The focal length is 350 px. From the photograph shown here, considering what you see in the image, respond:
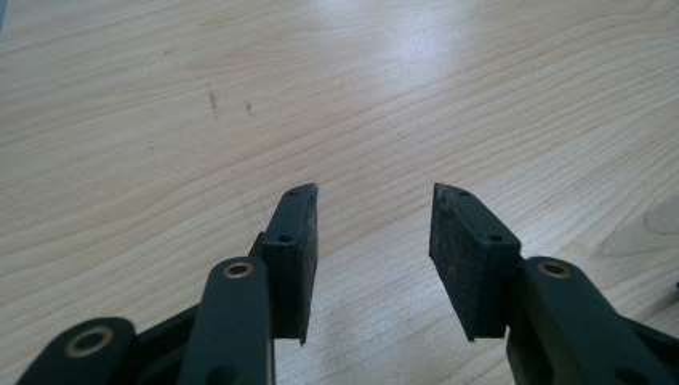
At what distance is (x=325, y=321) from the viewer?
144 mm

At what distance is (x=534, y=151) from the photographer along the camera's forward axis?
18.6cm

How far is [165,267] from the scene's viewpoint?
0.164 m

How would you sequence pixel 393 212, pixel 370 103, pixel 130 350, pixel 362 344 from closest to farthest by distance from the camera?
pixel 130 350
pixel 362 344
pixel 393 212
pixel 370 103

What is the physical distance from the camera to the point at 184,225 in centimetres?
17.6

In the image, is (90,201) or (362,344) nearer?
(362,344)

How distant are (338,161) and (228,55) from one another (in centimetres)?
13.5

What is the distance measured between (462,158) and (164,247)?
16.0cm

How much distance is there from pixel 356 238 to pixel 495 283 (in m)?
0.094

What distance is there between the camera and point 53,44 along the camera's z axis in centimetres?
28.3

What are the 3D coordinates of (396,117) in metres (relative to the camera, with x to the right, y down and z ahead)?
(0.034, -0.045, 0.208)

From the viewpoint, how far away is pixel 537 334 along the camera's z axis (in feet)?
0.206

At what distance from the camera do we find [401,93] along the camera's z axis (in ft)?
0.721

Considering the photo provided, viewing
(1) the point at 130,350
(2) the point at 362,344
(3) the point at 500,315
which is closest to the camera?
(1) the point at 130,350

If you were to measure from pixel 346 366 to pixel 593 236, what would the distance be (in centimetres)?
12.4

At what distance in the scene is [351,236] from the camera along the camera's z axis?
16.6 centimetres

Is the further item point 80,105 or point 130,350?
point 80,105

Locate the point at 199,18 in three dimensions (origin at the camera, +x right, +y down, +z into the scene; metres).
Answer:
(-0.118, -0.146, 0.290)

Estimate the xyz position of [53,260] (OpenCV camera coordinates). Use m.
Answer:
(-0.141, 0.033, 0.170)

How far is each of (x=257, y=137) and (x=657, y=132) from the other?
222mm

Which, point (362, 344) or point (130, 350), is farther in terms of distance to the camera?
point (362, 344)

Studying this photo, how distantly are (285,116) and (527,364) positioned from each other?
0.601 ft

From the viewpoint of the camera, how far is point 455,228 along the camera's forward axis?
87mm
